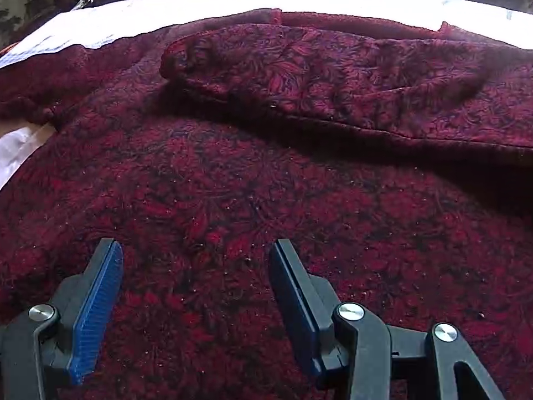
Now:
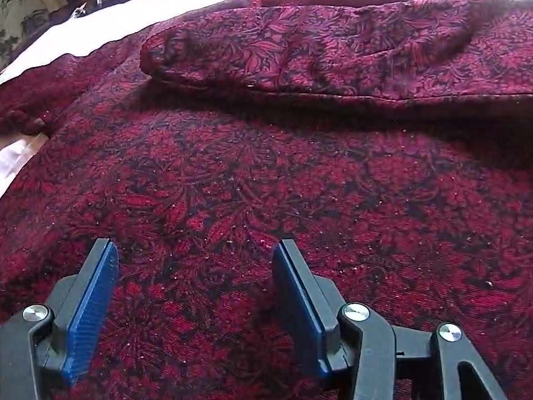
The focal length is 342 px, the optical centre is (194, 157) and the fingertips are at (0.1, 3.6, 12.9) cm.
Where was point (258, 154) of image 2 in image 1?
[277, 175]
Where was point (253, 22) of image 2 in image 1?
[276, 41]
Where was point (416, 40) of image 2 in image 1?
[432, 81]
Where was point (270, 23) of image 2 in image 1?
[292, 44]
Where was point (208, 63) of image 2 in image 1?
[230, 76]
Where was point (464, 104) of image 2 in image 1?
[473, 150]
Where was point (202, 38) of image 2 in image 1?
[225, 50]
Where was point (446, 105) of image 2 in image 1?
[456, 149]
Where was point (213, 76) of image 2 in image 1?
[235, 91]
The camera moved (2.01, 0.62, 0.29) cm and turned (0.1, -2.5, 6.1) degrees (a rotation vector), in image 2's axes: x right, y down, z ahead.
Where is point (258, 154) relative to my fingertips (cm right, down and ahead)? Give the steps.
In image 1: (277, 175)
Lens distortion: small
Corrected for the turn = (277, 175) rotated by (-0.1, 2.5, -6.1) degrees = (294, 166)
Disparity in x = 294 − 258 = 36 px
Pixels from centre = 294 − 194 = 100 px
Depth = (focal length × move right − pixels from centre × move ahead) ÷ disparity = (342 × 2.01 − 100 × 0.29) ÷ 36 = (687.42 − 29) ÷ 36 = 658.42 ÷ 36 = 18.3 cm
Right of the camera = (x − centre x) × depth ÷ focal length = (258 − 194) × 18.3 ÷ 342 = 3.4 cm
Down from the camera = (y − centre y) × depth ÷ focal length = (154 − 157) × 18.3 ÷ 342 = -0.2 cm
Offset = (right, down, depth) − fingertips = (3.4, -0.2, 18.3) − (0.1, 3.6, 12.9) = (3.3, -3.8, 5.4) cm
Between the fingers? no
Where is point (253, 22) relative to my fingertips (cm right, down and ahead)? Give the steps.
In image 1: (276, 41)
Lens distortion: small
Corrected for the turn = (276, 41) rotated by (-0.1, 2.5, -6.1) degrees = (279, 31)
Disparity in x = 279 − 253 = 26 px
Pixels from centre = 279 − 194 = 85 px
Depth = (focal length × move right − pixels from centre × move ahead) ÷ disparity = (342 × 2.01 − 85 × 0.29) ÷ 26 = (687.42 − 24.65) ÷ 26 = 662.77 ÷ 26 = 25.5 cm
Right of the camera ≈ 4.7 cm
Down from the camera ≈ -10.7 cm
Offset = (right, down, depth) − fingertips = (4.7, -10.7, 25.5) − (0.1, 3.6, 12.9) = (4.6, -14.3, 12.6) cm
Between the fingers? no
